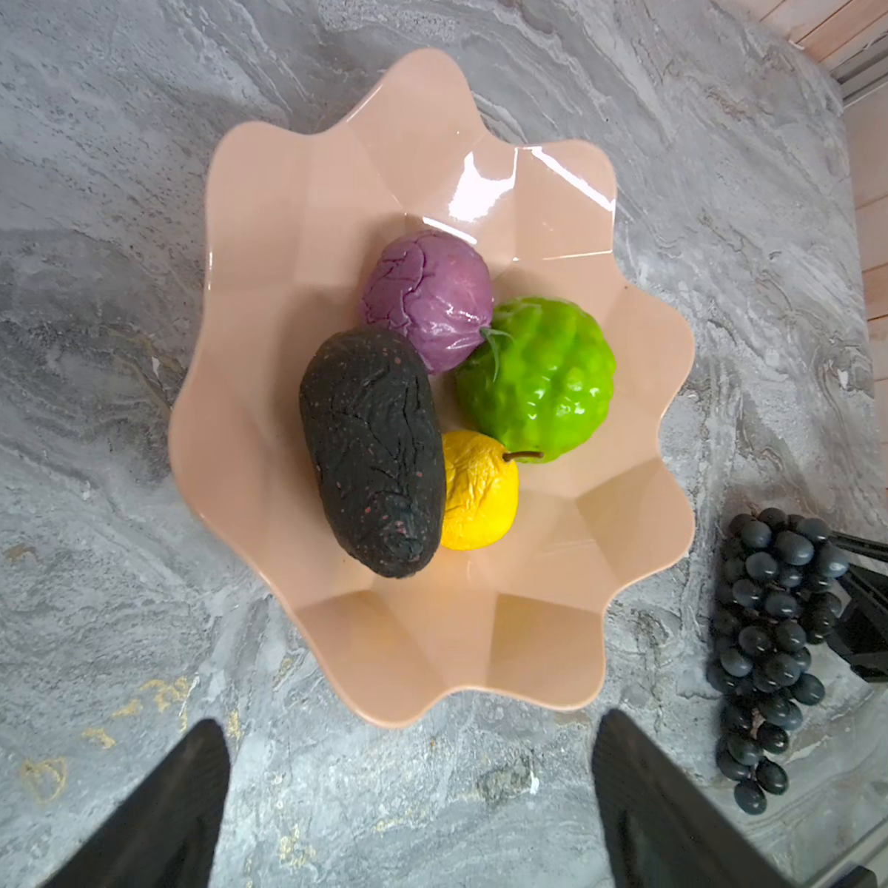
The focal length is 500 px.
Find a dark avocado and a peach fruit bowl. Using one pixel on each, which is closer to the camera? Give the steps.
Dark avocado: pixel (373, 453), depth ~ 17.5 cm
Peach fruit bowl: pixel (299, 230), depth ~ 19.9 cm
Depths: 17.5 < 19.9
Closer: dark avocado
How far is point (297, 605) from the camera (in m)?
0.173
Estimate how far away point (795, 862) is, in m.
0.388
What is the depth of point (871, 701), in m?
0.465
